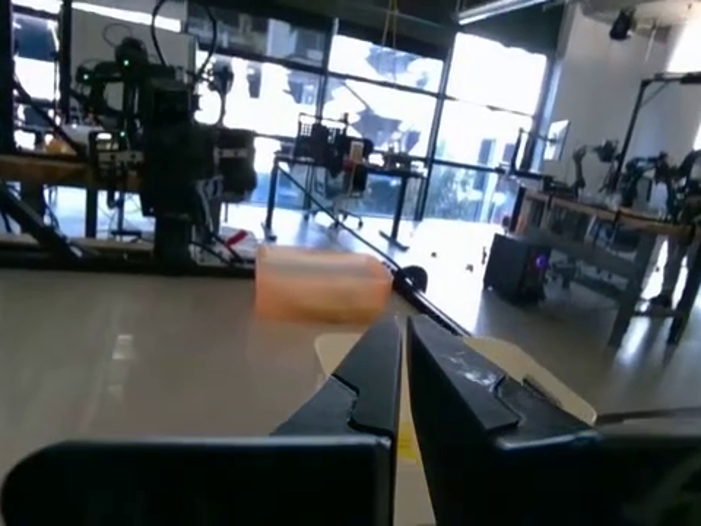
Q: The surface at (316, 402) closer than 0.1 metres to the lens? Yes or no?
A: Yes.
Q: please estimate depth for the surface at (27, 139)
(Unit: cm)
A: 163.6 centimetres.
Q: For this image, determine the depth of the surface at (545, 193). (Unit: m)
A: 3.699 metres.
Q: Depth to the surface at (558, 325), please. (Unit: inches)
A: 124.9 inches.
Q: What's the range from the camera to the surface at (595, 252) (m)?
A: 3.273 metres.
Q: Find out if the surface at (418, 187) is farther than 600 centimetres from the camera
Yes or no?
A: No.
